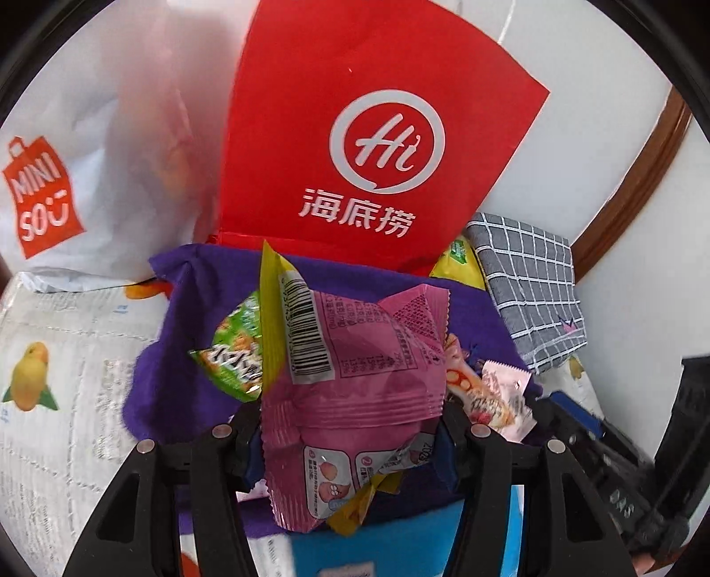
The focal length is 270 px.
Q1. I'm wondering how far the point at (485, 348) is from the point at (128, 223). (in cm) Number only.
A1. 35.7

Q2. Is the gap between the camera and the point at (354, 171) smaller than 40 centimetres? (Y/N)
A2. Y

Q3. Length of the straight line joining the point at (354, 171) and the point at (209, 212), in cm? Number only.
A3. 14.8

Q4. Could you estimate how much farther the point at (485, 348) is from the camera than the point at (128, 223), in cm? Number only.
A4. 13.8

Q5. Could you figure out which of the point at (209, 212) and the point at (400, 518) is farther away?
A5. point at (209, 212)

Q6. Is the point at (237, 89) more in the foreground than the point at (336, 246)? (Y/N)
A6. Y

